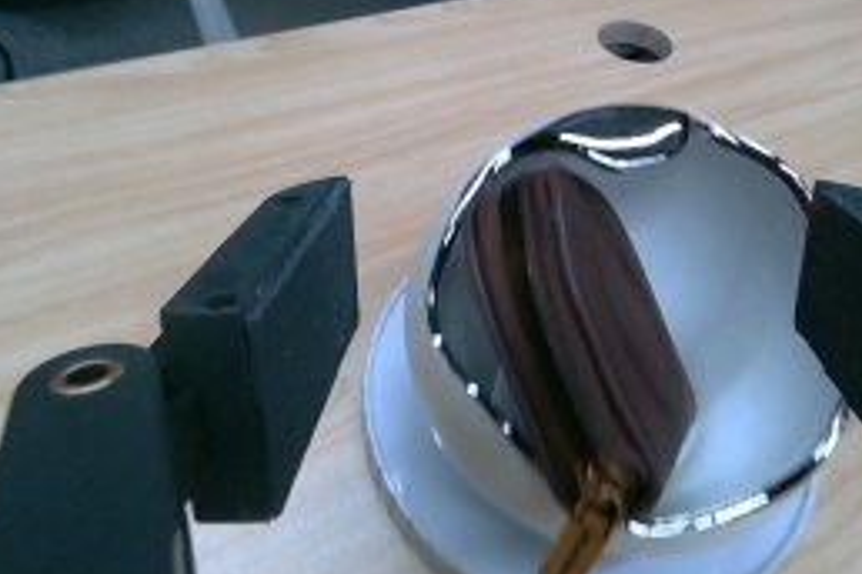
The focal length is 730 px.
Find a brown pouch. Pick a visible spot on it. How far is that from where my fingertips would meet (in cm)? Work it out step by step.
Where the fingertips would meet: pixel (570, 235), depth ≈ 11.4 cm
Brown pouch: pixel (599, 382), depth ≈ 15.4 cm
Ahead = object depth - fingertip depth = 15.4 - 11.4 = 4.0 cm
Right of the fingertips ≈ 1.0 cm
Down from the fingertips ≈ 3.4 cm
Total distance = sqrt(ahead^2 + right^2 + down^2) = sqrt(4.0^2 + 1.0^2 + 3.4^2) = 5.3 cm
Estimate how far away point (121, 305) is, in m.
0.29
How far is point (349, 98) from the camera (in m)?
0.40
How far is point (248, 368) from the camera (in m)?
0.07
